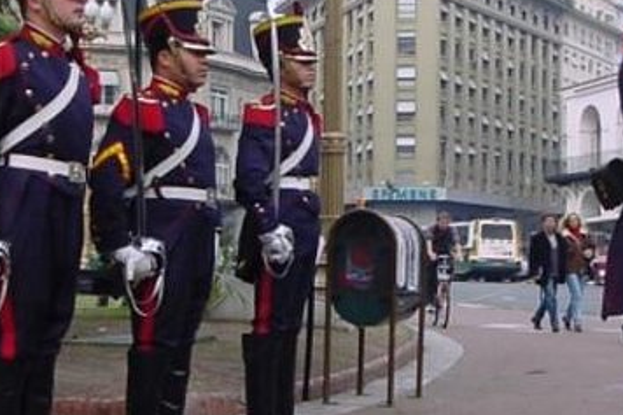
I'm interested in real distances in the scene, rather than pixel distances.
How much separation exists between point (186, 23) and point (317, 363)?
6.40m

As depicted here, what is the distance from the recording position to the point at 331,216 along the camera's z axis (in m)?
17.6

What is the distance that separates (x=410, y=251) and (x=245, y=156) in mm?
4393

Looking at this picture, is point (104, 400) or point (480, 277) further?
point (480, 277)

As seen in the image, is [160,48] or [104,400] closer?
[160,48]

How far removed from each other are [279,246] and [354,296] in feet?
13.1

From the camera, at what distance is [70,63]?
676 cm

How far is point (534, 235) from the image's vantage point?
84.7 feet

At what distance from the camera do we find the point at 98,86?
22.9 ft

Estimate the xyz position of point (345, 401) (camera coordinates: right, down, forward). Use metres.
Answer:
(0.28, 1.62, 12.39)

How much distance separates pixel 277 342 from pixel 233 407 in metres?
2.54

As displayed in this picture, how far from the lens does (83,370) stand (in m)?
12.4

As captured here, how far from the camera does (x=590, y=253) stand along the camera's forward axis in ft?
101

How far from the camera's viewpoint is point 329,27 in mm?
18479

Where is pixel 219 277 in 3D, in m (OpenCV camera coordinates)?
(-1.12, 0.85, 18.20)

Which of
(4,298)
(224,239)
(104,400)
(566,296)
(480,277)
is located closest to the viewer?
(4,298)

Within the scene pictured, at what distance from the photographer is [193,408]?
34.4 feet

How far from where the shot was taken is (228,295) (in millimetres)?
18935

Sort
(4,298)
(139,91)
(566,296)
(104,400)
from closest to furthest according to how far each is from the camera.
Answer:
1. (4,298)
2. (139,91)
3. (104,400)
4. (566,296)

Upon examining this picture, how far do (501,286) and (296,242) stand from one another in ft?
164

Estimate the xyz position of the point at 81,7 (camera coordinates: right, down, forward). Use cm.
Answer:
(-103, -89, 671)

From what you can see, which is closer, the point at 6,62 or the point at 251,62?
the point at 6,62

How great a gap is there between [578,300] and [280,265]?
1740cm
